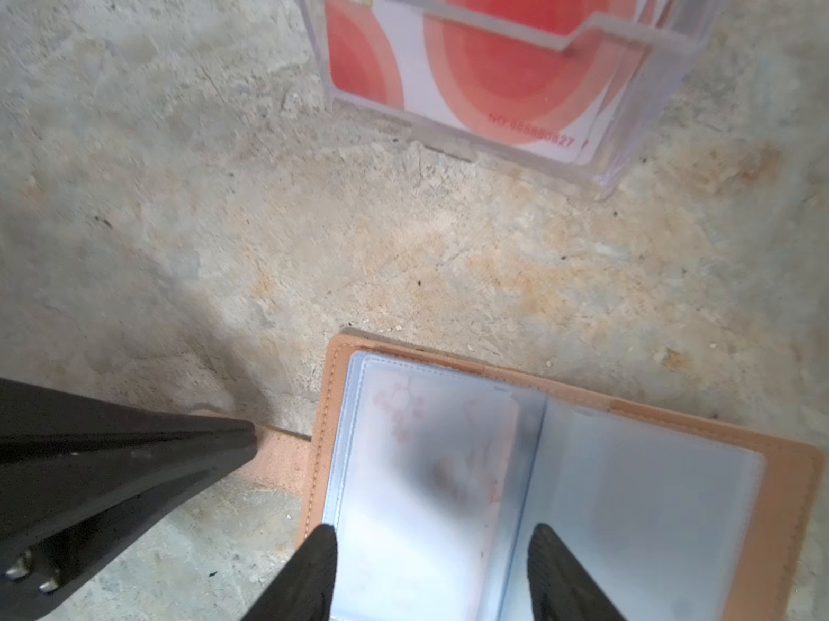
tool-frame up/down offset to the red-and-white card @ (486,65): 10.7 centimeters up
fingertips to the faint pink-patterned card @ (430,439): 3.8 centimeters
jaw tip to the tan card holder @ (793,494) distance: 11.5 centimeters
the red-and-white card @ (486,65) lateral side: Right
